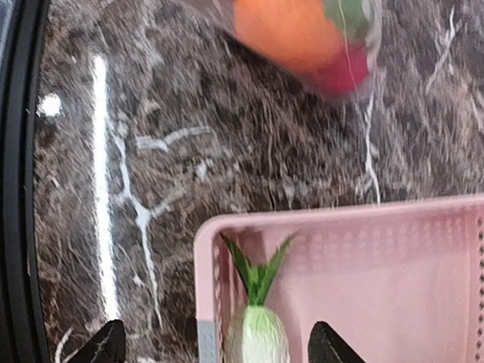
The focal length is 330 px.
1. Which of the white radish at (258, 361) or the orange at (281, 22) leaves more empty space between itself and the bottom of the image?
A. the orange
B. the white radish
A
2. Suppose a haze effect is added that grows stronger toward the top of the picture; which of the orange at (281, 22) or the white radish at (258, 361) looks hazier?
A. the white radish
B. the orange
B
